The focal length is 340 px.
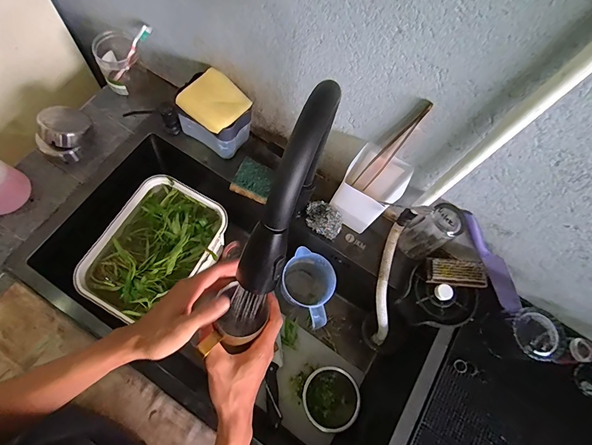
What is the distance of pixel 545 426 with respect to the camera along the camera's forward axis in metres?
0.63

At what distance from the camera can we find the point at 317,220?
67.1 cm

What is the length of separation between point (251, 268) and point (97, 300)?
15.64 inches

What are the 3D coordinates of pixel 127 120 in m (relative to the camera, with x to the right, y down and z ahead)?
(-0.368, -0.223, 0.714)

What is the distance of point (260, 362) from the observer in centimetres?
45.6

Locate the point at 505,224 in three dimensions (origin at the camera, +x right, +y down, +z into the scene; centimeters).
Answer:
(32.7, 0.1, 57.7)

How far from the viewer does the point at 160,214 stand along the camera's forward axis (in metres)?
0.69

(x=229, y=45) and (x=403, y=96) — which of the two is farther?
(x=229, y=45)

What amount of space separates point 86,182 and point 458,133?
66.2 centimetres

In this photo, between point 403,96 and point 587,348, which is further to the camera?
point 587,348

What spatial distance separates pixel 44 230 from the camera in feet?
2.01

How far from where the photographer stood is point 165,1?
1.851ft

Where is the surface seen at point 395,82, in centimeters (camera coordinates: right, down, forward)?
(13.0, -18.6, 46.5)

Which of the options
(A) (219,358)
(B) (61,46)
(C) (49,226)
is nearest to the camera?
(A) (219,358)

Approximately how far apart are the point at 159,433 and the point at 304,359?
348 millimetres

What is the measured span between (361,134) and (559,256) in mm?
354

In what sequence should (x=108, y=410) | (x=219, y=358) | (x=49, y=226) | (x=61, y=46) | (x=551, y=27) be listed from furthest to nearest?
(x=61, y=46) > (x=49, y=226) > (x=108, y=410) > (x=219, y=358) > (x=551, y=27)

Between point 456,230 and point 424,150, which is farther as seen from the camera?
point 456,230

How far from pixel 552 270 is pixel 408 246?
21.8cm

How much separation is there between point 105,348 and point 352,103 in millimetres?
475

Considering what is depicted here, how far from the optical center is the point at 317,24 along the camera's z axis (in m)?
0.45

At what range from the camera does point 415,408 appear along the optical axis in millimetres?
622

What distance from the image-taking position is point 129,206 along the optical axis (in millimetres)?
665
